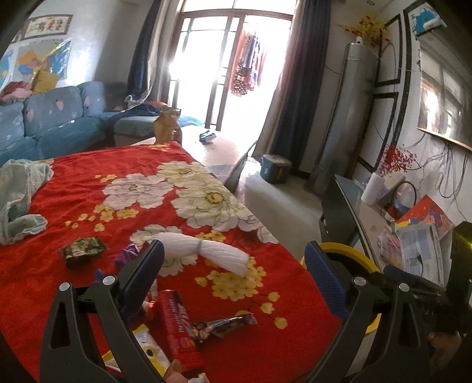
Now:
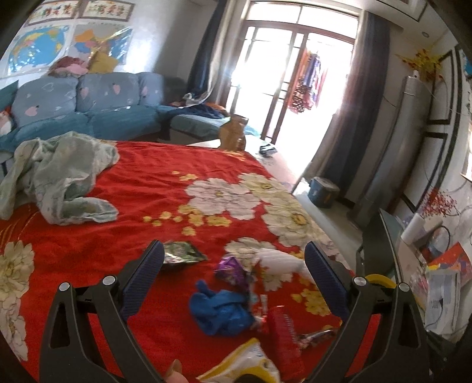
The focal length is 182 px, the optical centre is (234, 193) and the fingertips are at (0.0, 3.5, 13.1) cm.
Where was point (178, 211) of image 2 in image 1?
[94, 211]
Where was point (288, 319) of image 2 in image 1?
[173, 304]
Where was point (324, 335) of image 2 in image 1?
[231, 323]
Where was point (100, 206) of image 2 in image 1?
[35, 221]
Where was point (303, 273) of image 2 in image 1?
[204, 253]
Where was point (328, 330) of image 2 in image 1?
[239, 316]
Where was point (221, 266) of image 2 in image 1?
[120, 255]
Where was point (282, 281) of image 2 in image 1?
[184, 264]
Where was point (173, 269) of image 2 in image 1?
[79, 262]
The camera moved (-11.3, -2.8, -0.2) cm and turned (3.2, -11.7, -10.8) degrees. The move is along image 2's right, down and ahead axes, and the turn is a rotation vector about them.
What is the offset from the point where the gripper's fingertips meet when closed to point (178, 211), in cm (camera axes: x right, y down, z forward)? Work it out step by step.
Match in image 1: (94, 211)
Lens distortion: too large to triangulate
Estimated depth ≈ 32.2 cm
Right of the camera ≈ -10.3 cm
Down from the camera ≈ 3.4 cm
Offset = (right, down, depth) - fingertips = (-10.3, 3.4, 32.2) - (0.0, 3.5, 13.1) = (-10.3, -0.1, 19.1) cm
Between the fingers? no
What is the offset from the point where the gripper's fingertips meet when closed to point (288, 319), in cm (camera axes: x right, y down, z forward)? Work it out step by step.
Match in image 1: (173, 304)
Lens distortion: too large to triangulate
Estimated depth ≈ 16.2 cm
Right of the camera ≈ 6.0 cm
Down from the camera ≈ 14.2 cm
Offset = (right, down, depth) - fingertips = (6.0, 14.2, 16.2) - (0.0, 3.5, 13.1) = (6.0, 10.7, 3.1) cm
Between the fingers? no
